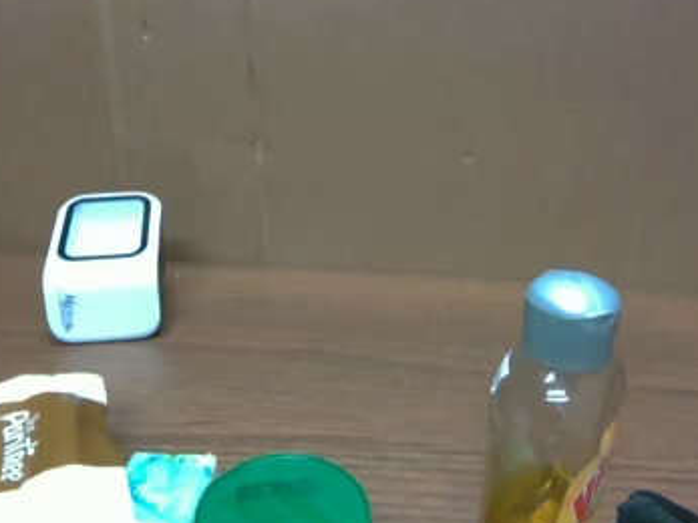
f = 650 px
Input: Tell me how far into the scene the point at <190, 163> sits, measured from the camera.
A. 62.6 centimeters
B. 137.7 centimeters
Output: A
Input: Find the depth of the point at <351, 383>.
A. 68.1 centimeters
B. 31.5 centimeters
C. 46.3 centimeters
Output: C
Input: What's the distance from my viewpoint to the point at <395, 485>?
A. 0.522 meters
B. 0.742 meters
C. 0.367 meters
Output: C
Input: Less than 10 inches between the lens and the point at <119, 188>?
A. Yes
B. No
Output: B
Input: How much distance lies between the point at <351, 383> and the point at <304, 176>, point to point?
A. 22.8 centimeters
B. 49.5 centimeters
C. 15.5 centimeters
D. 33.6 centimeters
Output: A
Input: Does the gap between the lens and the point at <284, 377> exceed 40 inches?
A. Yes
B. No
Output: B
